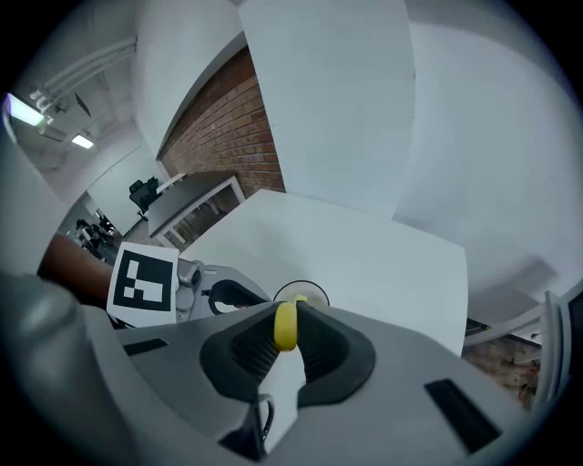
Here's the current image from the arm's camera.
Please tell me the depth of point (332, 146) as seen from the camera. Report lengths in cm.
roughly 32.2 cm
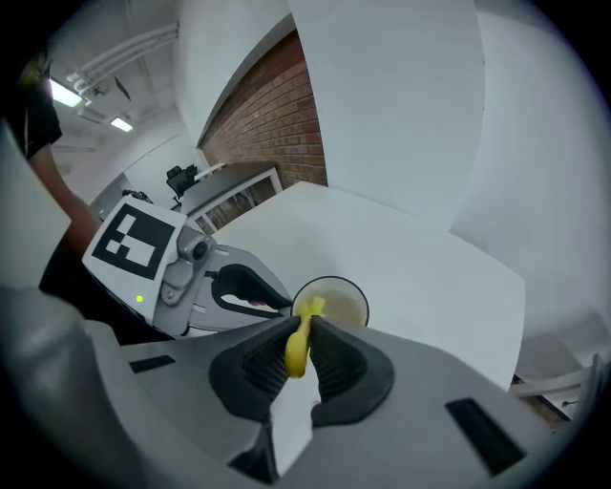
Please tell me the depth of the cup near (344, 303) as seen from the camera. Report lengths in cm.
roughly 14.2 cm
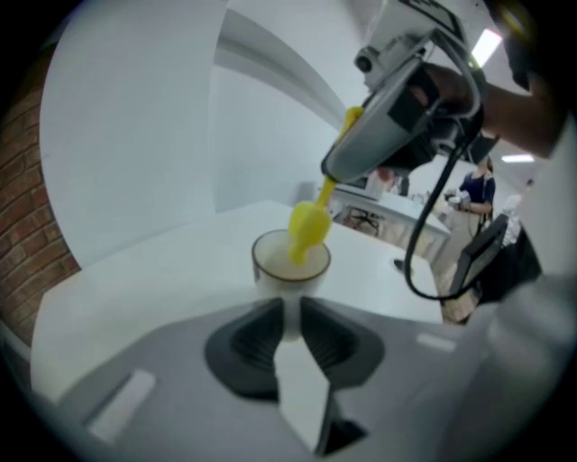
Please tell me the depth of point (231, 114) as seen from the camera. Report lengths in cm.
roughly 42.5 cm
